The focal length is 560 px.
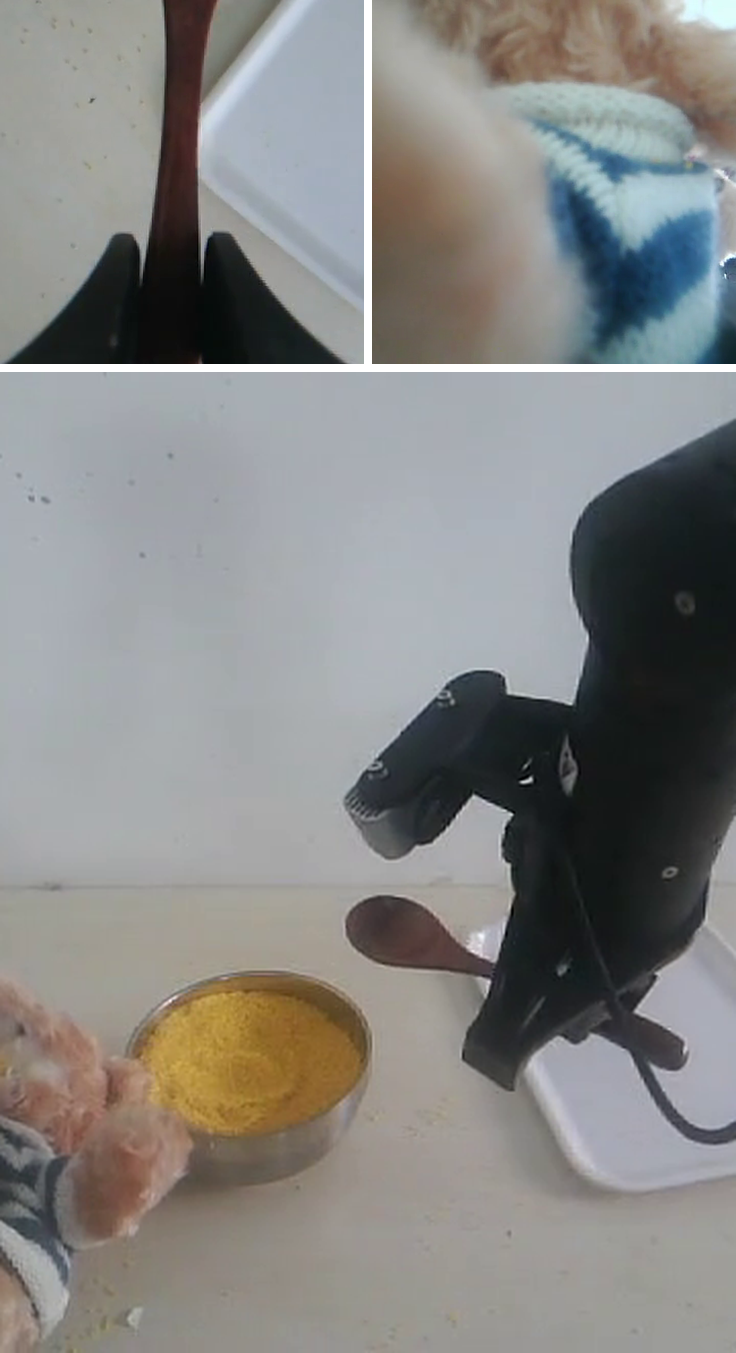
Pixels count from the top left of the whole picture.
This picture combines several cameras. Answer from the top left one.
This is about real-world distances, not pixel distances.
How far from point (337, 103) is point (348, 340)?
149mm

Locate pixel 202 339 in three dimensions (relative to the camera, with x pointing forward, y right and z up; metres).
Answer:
(0.109, 0.004, -0.029)

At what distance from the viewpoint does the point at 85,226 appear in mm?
299

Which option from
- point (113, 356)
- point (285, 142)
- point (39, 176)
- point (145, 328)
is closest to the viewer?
point (113, 356)

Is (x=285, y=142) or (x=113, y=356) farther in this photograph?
(x=285, y=142)

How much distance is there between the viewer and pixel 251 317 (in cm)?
8.7

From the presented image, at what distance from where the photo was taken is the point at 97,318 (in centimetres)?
8.5

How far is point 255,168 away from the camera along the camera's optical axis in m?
0.32

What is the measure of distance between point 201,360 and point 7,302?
0.680 feet

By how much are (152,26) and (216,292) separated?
0.719 ft

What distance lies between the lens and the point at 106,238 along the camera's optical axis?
0.30 meters

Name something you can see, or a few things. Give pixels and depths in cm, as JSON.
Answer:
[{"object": "wooden spoon", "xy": [184, 81], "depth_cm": 10.4}]

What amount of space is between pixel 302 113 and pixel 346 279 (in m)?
0.11

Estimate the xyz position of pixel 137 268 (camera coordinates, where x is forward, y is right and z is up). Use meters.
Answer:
(0.101, -0.008, -0.015)

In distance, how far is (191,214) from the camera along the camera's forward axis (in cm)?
10.3

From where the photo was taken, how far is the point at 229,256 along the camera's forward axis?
106mm

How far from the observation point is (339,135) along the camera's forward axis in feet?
1.10

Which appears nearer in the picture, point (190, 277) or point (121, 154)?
point (190, 277)
